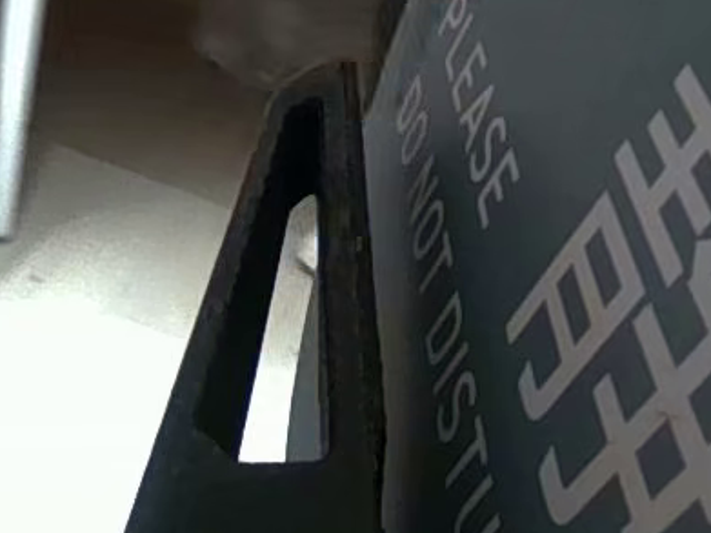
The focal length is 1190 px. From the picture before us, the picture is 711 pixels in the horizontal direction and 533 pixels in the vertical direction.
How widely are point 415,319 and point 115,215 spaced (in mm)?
1569

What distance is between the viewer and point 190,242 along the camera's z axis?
1.65 meters

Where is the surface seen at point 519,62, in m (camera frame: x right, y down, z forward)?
(0.017, -0.021, 0.119)

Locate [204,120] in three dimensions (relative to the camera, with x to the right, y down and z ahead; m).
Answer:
(-0.248, -0.238, 1.936)

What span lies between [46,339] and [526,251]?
1372 millimetres

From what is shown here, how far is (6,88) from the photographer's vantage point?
4.643ft

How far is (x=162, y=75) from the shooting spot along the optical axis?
2.03m

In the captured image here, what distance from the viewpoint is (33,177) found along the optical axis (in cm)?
168.1

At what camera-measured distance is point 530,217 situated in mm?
107

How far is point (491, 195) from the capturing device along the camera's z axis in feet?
0.38

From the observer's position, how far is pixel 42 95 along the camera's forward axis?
186.4 cm

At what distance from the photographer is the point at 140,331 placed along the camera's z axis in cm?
147.7

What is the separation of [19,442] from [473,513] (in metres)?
1.24

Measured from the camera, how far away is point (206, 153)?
6.084 feet

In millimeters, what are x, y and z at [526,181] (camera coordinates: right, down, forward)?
(16, -8, 110)
